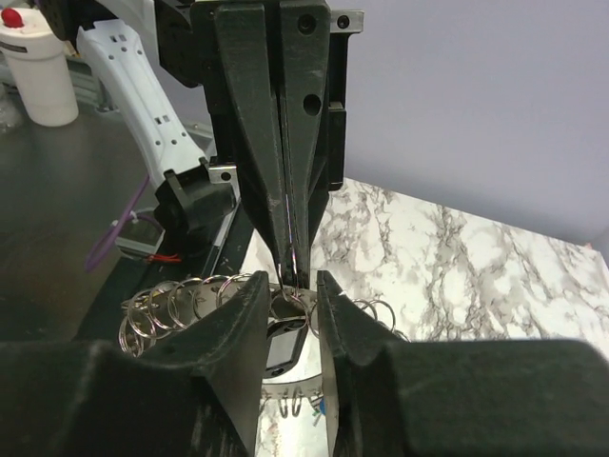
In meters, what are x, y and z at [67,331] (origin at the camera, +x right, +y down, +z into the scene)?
(-0.286, 0.121, 0.441)

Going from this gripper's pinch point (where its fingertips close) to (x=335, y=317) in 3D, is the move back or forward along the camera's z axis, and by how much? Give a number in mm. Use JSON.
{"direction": "back", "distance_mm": 54}

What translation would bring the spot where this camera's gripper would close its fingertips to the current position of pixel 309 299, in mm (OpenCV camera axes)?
(7, 9, 6)

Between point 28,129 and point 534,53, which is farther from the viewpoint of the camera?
point 28,129

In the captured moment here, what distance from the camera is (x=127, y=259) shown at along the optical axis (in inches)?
20.38

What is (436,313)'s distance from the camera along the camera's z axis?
58.3 cm

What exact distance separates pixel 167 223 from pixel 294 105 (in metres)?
0.351

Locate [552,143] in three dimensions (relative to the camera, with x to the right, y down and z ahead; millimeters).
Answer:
(440, -156, 663)

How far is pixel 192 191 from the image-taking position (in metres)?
0.441

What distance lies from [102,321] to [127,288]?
51 millimetres

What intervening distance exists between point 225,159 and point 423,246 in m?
0.526

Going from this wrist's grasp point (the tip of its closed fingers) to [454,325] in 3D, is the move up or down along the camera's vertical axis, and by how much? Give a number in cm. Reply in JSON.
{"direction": "down", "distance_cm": 12.7}

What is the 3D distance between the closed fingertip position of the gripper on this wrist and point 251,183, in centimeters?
6.3

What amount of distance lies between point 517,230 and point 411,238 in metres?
0.256

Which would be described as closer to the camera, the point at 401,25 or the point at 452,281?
the point at 401,25

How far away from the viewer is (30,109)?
0.615 m

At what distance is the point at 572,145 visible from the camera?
66.0 centimetres

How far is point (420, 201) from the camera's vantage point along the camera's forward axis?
747mm

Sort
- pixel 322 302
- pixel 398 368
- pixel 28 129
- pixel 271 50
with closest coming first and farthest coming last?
pixel 398 368 → pixel 322 302 → pixel 271 50 → pixel 28 129

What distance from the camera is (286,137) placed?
164 millimetres

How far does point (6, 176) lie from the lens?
1.824ft

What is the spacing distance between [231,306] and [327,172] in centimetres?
12.2

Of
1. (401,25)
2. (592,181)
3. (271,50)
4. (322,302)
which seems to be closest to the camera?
(322,302)

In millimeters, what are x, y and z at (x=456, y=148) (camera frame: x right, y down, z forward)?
(280, -155, 699)

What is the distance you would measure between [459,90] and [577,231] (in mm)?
452

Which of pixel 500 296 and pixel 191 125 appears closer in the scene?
pixel 500 296

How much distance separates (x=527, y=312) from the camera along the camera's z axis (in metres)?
0.628
